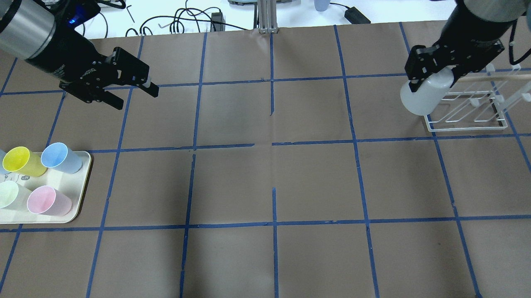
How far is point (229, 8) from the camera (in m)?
1.239
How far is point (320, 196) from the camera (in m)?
0.805
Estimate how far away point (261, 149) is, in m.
0.879
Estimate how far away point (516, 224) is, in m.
0.749
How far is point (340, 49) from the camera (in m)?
1.022
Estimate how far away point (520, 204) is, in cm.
77.3
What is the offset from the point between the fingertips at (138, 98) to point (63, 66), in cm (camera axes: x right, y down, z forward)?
-4.7, -2.3, -13.3
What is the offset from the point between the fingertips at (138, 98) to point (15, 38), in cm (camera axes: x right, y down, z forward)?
-7.3, -4.4, -18.1
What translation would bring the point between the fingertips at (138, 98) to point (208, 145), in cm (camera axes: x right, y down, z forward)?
5.8, 8.3, 35.7
